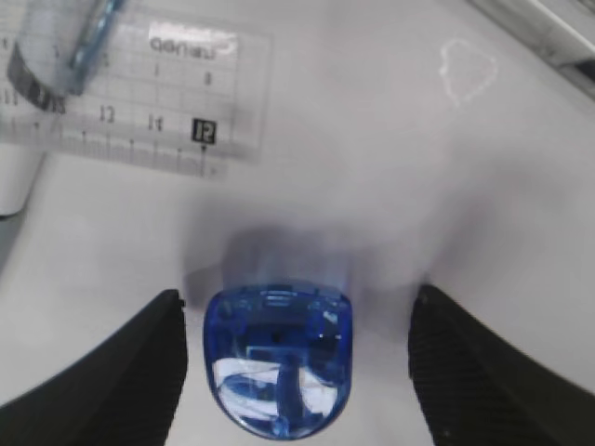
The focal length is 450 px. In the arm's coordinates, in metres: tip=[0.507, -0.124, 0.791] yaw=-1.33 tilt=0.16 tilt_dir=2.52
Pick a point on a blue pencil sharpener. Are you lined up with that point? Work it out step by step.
Blue pencil sharpener: at (277, 339)
Spot straight below the gripper: (295, 301)
Error right in the image ≈ -0.003 m
Error up in the image ≈ 0.000 m
Image right, in the arm's axes = (cos(yaw), sin(yaw)) = (cos(-1.33), sin(-1.33)) = (0.238, -0.971)
Image up, in the arm's axes = (-sin(yaw), cos(yaw)) = (0.971, 0.238)
Move = error right * image right + error up * image up = -0.003 * (0.238, -0.971) + 0.000 * (0.971, 0.238) = (-0.001, 0.003) m
New position = tip + move = (0.507, -0.124) + (-0.001, 0.003) = (0.506, -0.121) m
Distance to move = sqrt((-0.001)^2 + 0.003^2) = 0.003 m
Lined up (within 0.02 m)? 0.003 < 0.02, so yes
